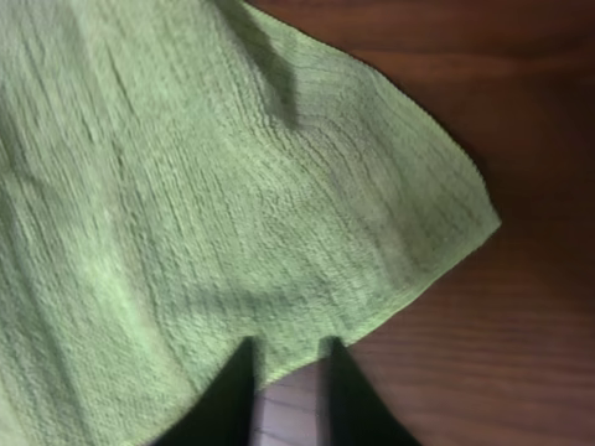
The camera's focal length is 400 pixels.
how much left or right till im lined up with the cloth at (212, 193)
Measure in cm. 4.1 cm to the left
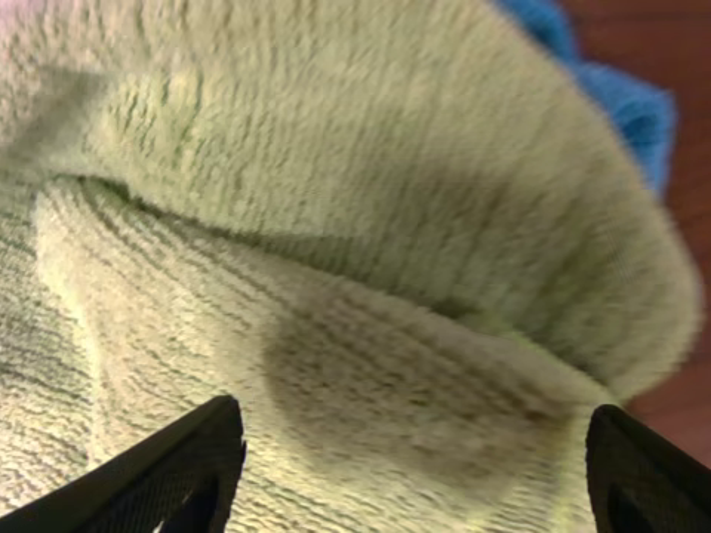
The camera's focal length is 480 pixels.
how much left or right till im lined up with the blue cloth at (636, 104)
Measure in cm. 5.7 cm to the right
